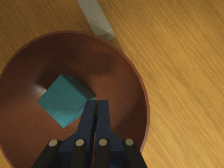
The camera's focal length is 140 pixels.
For the bowl located at (38,73) and pixel (6,50), whose distance to the camera is larger? Pixel (6,50)
How far does the camera sit from the block located at (95,16)? About 0.180m
So how far is the bowl located at (38,73) from the cube located at (65,99)? About 0.068m
the depth at pixel (200,64)? About 0.190m
